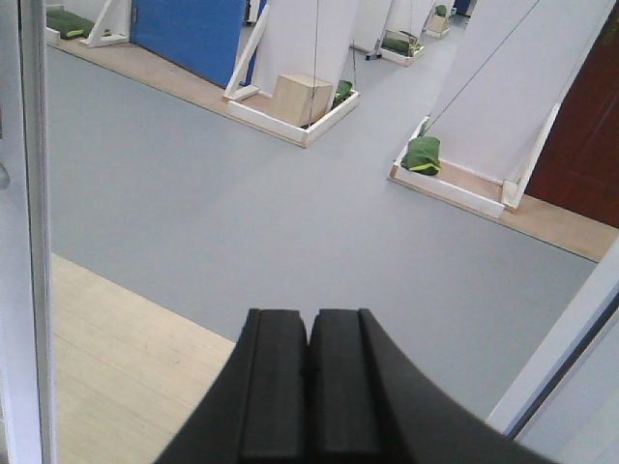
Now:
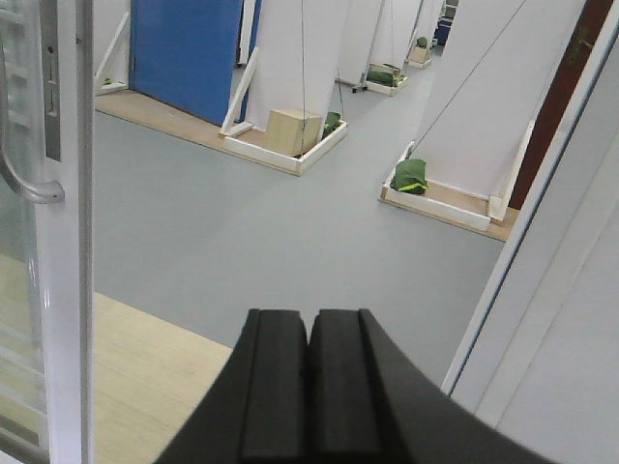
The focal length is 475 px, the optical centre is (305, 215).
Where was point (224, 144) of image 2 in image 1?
[228, 108]
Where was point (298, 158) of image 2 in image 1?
[305, 128]
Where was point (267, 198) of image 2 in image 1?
[270, 170]
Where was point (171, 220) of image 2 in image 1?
[166, 189]
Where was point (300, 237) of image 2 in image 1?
[302, 215]
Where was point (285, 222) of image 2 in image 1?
[288, 198]
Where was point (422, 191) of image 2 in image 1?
[434, 173]
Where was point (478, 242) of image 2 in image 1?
[490, 230]
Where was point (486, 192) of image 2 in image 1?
[500, 177]
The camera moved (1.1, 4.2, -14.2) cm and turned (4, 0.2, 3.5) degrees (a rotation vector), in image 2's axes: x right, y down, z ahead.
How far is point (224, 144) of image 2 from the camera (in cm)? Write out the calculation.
In image 1: (228, 108)
Lens distortion: small
Without the rotation = (228, 108) rotated by (-4, -0.2, -3.5) degrees = (222, 147)
Disparity in y = 147 - 144 = 3 px, too small to triangulate
Estimated depth ≈ 301.4 cm
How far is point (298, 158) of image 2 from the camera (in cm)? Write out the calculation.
In image 1: (305, 128)
Lens distortion: small
Without the rotation = (305, 128) rotated by (-4, -0.2, -3.5) degrees = (299, 162)
Disparity in y = 162 - 158 = 4 px, too small to triangulate
Estimated depth ≈ 299.1 cm
